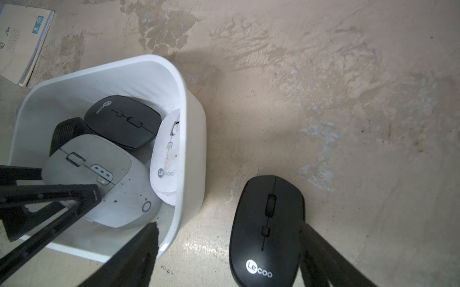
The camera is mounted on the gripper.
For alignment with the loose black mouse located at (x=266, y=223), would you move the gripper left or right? To bring the tool in line with the loose black mouse located at (x=266, y=223), nudge it right.
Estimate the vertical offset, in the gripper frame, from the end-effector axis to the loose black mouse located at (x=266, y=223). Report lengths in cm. The up/down offset of the loose black mouse located at (x=266, y=223) from the tool axis, in the end effector's frame, is 3.0 centimeters down.
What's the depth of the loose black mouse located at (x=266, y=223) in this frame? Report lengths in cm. From the viewpoint of this photo, the loose black mouse located at (x=266, y=223) is 13.5 centimeters away.
